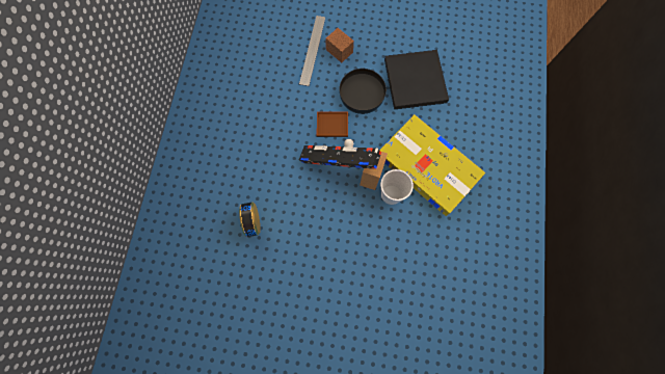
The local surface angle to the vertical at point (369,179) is 1 degree.
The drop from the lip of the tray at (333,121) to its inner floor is 0.008 metres.
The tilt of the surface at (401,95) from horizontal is 0 degrees.
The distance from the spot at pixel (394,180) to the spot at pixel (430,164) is 0.106 metres.
